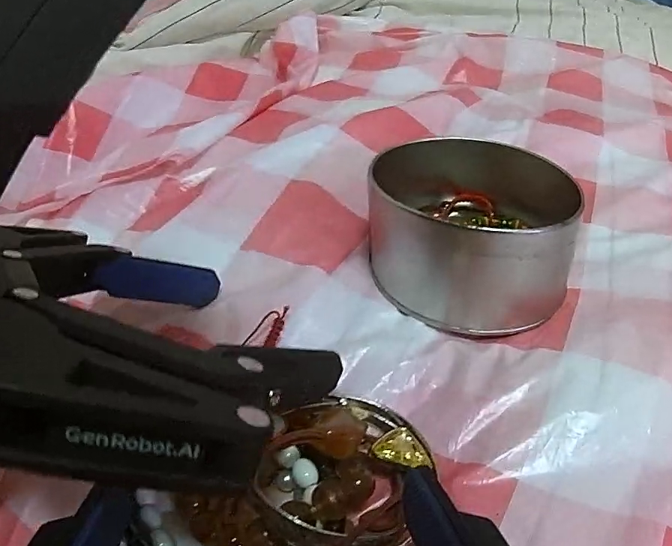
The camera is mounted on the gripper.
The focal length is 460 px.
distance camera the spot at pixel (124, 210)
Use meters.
0.293m or so.
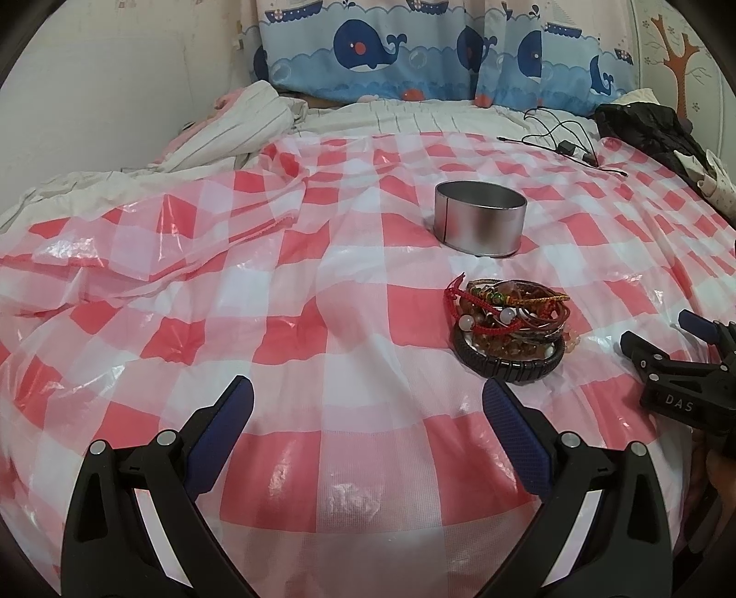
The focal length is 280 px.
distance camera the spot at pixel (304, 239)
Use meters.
0.275m or so.
